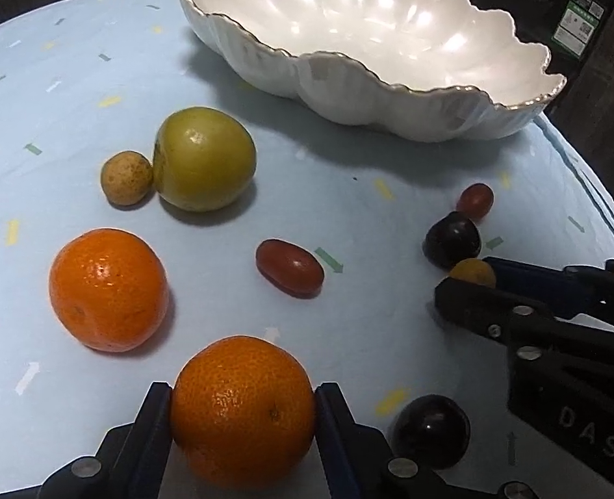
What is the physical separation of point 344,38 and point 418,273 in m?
0.230

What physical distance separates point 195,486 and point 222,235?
4.20 inches

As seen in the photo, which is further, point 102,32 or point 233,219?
point 102,32

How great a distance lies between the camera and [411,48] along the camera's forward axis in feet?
1.060

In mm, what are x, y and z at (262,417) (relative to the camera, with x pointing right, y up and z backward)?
(-10, -43, -95)

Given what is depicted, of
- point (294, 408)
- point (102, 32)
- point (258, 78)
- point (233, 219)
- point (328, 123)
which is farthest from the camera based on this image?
point (102, 32)

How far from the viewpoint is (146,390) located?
0.130 m

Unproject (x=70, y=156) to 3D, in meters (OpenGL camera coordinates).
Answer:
(-0.127, 0.055, -0.188)

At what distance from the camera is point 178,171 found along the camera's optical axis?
153 mm

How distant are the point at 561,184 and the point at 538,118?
0.268 feet

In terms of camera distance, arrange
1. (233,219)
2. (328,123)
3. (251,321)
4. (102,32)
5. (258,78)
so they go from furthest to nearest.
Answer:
(102,32) → (328,123) → (258,78) → (233,219) → (251,321)

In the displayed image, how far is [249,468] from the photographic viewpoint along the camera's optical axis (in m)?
0.092

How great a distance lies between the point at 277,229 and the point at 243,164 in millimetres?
35

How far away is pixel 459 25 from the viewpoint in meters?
0.314

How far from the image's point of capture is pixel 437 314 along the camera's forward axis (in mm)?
174

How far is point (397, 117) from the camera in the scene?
0.637 feet

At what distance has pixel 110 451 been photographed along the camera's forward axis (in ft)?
0.238

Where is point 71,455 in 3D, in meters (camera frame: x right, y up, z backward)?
(-0.081, -0.072, -0.108)

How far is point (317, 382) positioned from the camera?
0.145m

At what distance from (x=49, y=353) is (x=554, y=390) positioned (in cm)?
16.9

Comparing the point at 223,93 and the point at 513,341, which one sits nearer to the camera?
the point at 513,341

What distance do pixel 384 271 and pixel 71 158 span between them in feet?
0.569

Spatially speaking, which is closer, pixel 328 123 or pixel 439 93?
pixel 439 93
